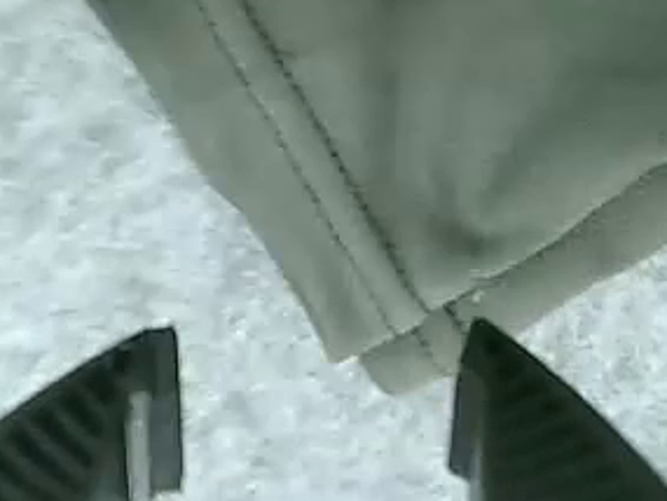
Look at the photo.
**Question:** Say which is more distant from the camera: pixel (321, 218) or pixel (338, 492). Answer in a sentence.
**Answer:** In this photo, of pixel (321, 218) and pixel (338, 492), the more distant one is pixel (338, 492).

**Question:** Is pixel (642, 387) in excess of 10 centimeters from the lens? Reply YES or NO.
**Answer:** YES

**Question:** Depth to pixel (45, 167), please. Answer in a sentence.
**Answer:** Pixel (45, 167) lies at roughly 18.0 centimeters from the camera.

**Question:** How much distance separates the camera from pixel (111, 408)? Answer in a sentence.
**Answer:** The camera is separated from pixel (111, 408) by 11.6 centimeters.

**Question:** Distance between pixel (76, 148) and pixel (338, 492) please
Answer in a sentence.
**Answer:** In the real scene, pixel (76, 148) and pixel (338, 492) are separated by 8.7 centimeters, point to point.

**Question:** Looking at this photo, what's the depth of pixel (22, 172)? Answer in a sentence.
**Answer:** The camera sees pixel (22, 172) at a depth of 18.0 centimeters.

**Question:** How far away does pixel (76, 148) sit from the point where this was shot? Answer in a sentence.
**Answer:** The estimated depth of pixel (76, 148) from the camera is 17.9 centimeters.

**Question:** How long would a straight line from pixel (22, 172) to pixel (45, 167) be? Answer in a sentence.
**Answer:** The real-world distance between pixel (22, 172) and pixel (45, 167) is approximately 0.4 centimeters.

